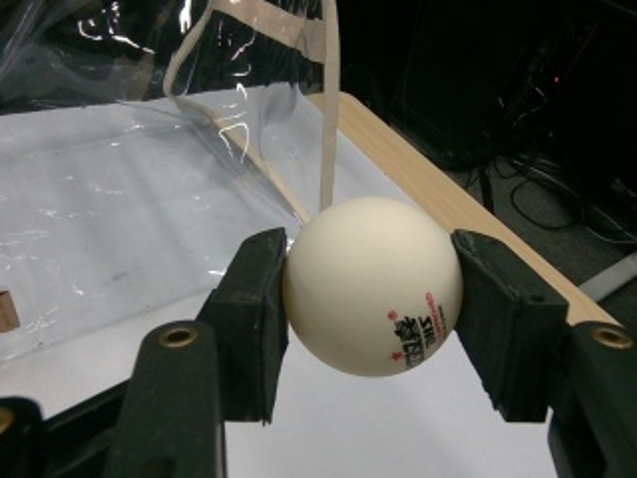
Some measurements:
Can you see the bag? (Y/N) Answer: Y
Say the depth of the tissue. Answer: No tissue in this image
does the camera sit more than 2 inches from the ball
(Y/N) Answer: Y
Estimate how far from the lens the spot at pixel (622, 232) is. Answer: 58.7 inches
